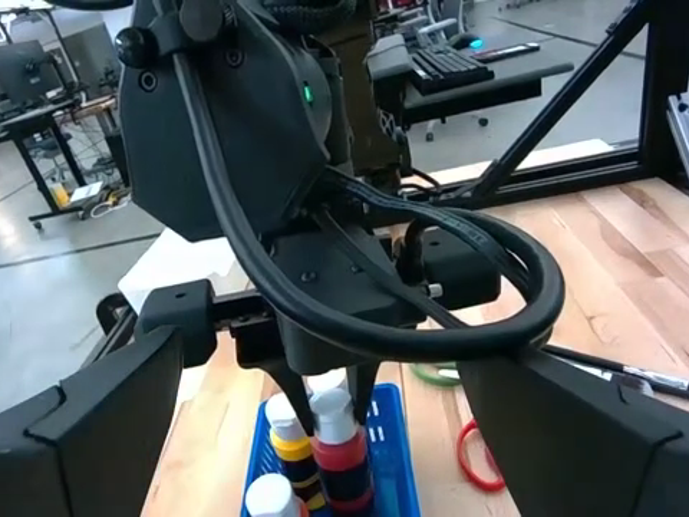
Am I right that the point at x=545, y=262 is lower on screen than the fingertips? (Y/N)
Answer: N
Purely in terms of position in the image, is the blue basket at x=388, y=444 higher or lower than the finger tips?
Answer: lower
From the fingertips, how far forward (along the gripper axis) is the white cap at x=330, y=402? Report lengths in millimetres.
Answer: 136 millimetres
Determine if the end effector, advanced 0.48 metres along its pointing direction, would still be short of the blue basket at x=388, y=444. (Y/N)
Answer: N
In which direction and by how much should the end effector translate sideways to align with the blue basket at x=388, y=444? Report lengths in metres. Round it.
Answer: right 0.07 metres
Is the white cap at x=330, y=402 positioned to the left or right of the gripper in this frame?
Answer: right
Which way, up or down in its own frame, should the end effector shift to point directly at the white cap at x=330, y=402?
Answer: down
